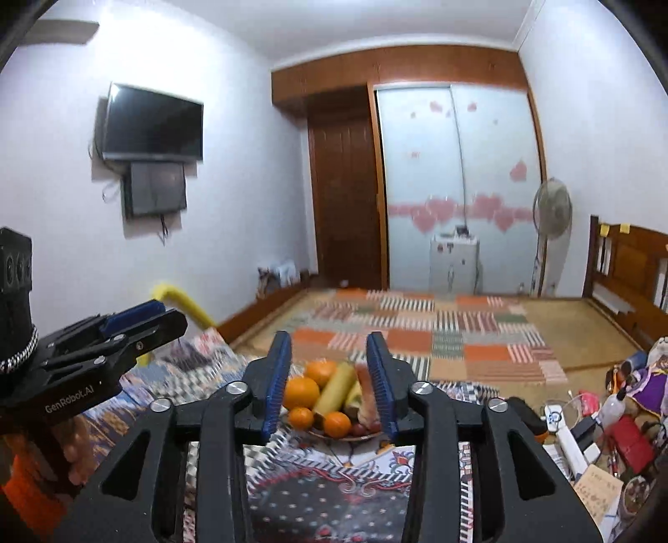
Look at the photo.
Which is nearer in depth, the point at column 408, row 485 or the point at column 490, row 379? The point at column 408, row 485
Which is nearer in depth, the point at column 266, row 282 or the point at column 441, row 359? The point at column 441, row 359
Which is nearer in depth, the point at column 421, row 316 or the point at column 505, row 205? The point at column 421, row 316
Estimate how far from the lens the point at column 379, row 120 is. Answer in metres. Approx. 1.96 m
